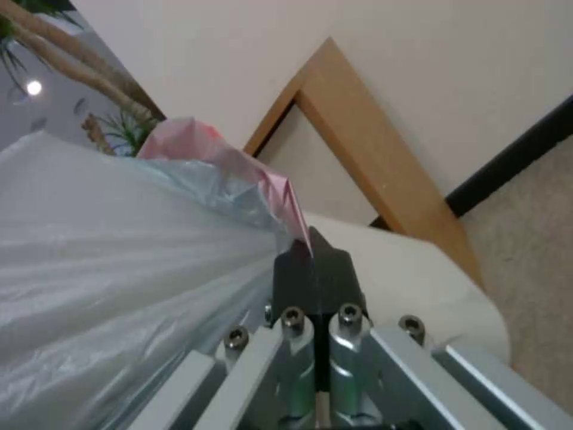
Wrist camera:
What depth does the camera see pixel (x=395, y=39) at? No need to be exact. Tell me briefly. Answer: Approximately 58 centimeters.
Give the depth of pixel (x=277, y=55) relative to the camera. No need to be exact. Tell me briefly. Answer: 64 centimeters.
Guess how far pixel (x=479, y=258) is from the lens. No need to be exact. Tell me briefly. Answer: About 59 centimeters.
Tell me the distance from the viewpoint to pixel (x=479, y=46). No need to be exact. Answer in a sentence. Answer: It's about 55 centimeters away.
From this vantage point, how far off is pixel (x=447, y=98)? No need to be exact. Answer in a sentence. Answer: Its depth is about 60 centimeters.
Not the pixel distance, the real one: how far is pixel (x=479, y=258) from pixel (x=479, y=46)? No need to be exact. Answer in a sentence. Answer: It's about 31 centimeters.
